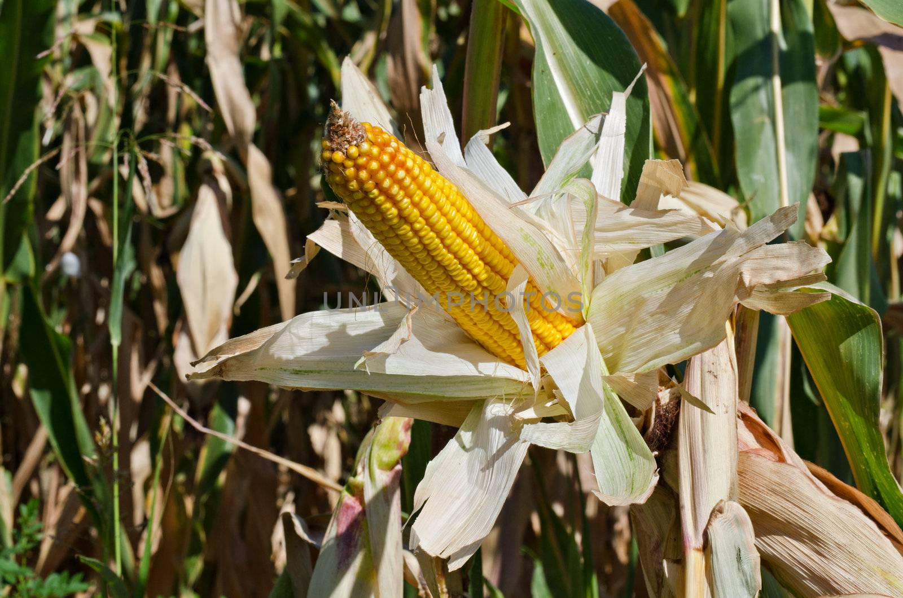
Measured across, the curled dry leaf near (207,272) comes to 6 centimeters.
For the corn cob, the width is 5 centimeters.
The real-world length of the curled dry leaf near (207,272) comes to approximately 16 centimeters.
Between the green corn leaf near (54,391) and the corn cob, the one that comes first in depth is the corn cob.
